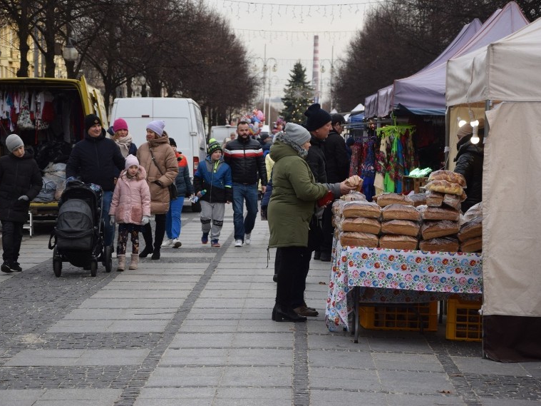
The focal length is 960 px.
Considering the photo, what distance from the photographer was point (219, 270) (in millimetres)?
12469

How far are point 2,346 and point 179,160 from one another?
8094 mm

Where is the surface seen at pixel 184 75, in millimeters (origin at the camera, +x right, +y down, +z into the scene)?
(-3494, -5183, 39155)

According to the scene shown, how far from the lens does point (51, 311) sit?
943 centimetres

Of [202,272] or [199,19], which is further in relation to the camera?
[199,19]

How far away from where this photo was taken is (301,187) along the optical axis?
326 inches

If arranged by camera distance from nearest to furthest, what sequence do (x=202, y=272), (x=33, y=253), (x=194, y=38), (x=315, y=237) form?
(x=315, y=237), (x=202, y=272), (x=33, y=253), (x=194, y=38)

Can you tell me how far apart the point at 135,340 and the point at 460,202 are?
9.54 ft

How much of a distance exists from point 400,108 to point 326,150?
271 cm

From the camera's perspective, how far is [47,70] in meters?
28.9

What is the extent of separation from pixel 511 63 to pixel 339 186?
189cm

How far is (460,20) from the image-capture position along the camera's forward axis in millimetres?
30909

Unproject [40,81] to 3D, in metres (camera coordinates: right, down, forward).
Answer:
(-4.04, -2.14, 16.89)

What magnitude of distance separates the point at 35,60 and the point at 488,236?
108 feet

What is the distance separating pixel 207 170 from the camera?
1532 cm

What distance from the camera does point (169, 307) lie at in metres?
9.56

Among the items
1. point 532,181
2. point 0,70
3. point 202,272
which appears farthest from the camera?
point 0,70

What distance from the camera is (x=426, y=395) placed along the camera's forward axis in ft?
20.5

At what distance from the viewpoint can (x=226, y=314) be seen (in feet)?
30.1

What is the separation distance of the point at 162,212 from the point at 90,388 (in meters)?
7.18

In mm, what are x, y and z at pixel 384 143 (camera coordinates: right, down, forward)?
(1991, -1045, 16735)

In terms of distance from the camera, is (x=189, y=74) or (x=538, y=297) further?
(x=189, y=74)

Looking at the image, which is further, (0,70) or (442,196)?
(0,70)
